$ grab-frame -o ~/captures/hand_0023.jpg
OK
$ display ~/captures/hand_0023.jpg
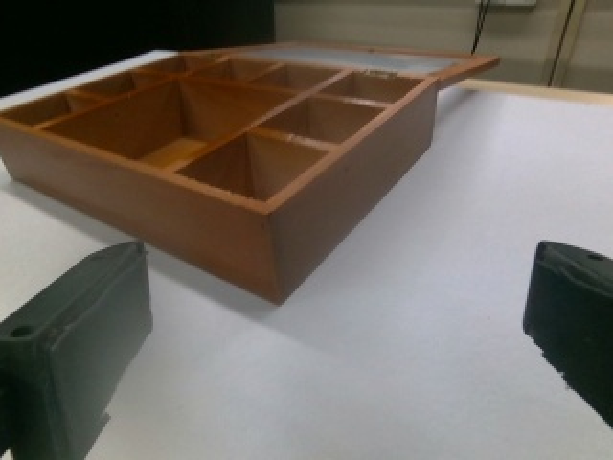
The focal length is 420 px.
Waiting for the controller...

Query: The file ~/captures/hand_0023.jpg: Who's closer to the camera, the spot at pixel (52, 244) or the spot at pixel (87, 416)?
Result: spot at pixel (87, 416)
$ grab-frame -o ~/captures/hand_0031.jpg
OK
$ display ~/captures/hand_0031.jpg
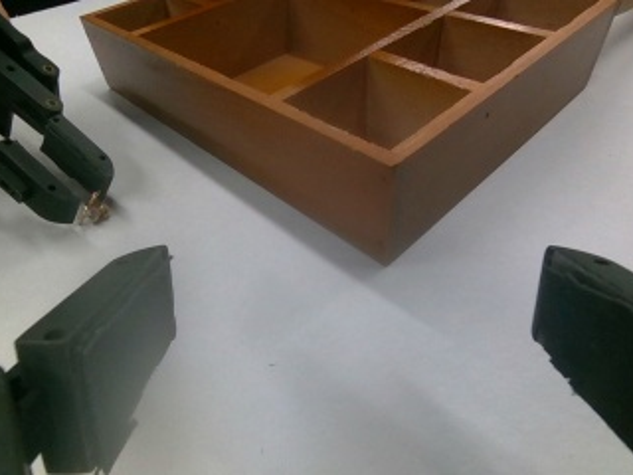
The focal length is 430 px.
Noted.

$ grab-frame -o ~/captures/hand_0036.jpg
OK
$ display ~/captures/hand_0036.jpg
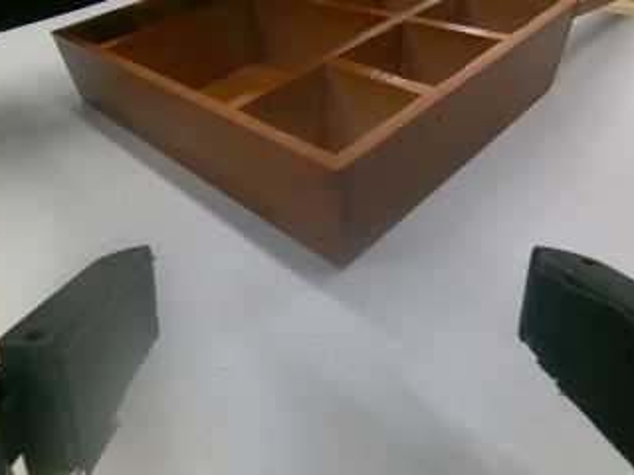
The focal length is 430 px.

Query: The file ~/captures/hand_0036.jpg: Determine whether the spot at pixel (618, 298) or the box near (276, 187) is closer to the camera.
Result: spot at pixel (618, 298)
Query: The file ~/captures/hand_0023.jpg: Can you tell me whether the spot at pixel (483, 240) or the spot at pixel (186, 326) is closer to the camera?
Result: spot at pixel (186, 326)
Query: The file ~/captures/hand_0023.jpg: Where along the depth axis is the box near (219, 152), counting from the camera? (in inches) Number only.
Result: 8.5
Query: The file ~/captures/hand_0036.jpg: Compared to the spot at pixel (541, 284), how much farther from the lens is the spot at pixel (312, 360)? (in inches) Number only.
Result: 2.4
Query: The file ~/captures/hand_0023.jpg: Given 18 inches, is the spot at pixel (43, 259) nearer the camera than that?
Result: yes
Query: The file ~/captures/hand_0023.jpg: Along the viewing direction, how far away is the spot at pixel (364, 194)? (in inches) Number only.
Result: 9.1
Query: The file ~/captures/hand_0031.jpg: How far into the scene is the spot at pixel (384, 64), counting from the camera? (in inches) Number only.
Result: 7.7
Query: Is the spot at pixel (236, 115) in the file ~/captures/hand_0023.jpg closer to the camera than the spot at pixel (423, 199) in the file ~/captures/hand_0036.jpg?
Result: no
